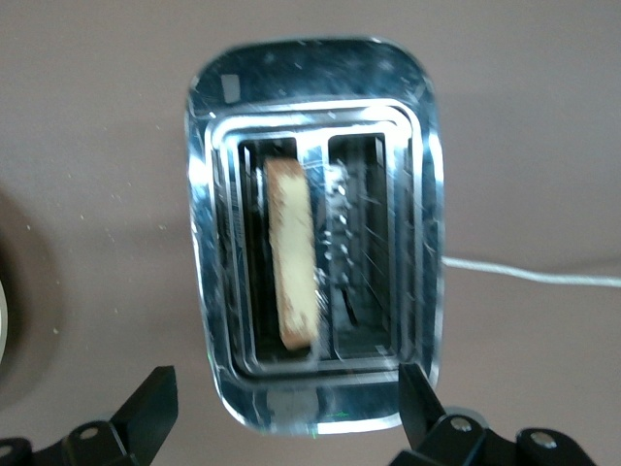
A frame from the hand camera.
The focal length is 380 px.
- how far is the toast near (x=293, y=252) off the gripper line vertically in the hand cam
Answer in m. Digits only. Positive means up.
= 0.044
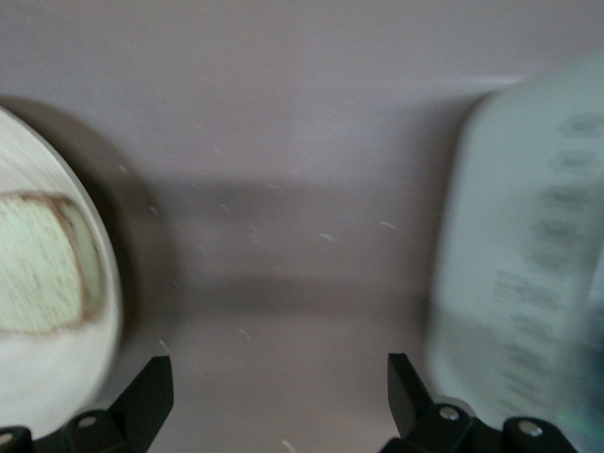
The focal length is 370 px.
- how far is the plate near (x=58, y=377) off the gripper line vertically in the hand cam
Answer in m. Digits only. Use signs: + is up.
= -0.085
